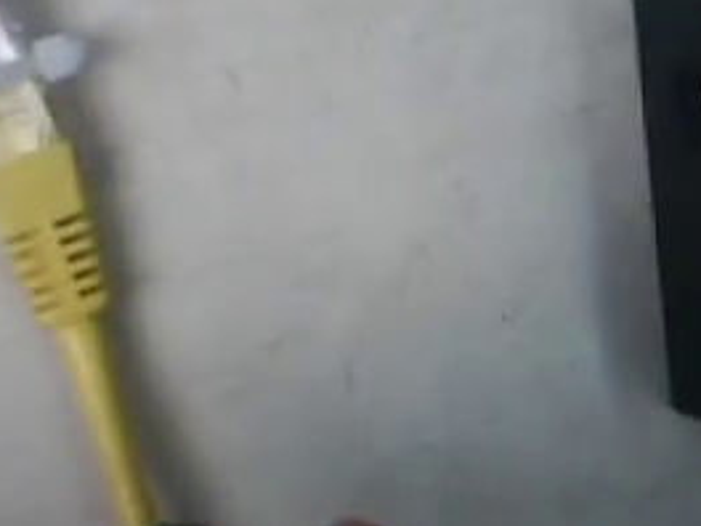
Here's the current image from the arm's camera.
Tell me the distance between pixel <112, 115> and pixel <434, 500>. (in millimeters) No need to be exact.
60mm

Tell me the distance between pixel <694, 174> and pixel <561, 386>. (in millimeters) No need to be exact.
30mm

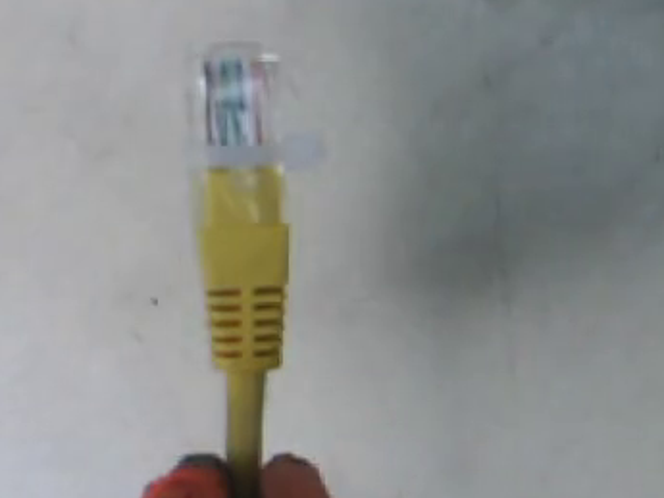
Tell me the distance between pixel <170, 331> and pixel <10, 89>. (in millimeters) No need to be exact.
50mm

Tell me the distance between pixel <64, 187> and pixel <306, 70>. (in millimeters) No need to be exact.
46mm

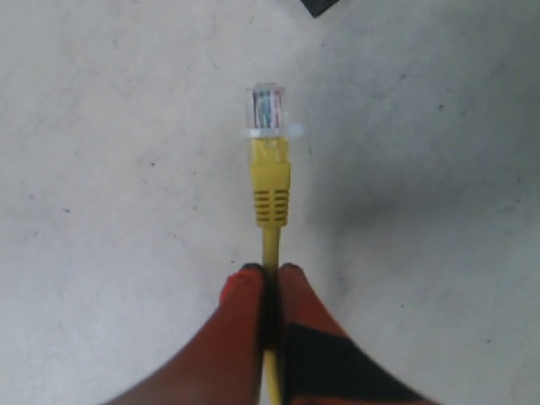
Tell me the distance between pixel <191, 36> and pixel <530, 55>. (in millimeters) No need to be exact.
128mm

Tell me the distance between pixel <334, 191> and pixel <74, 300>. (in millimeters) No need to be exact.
108mm

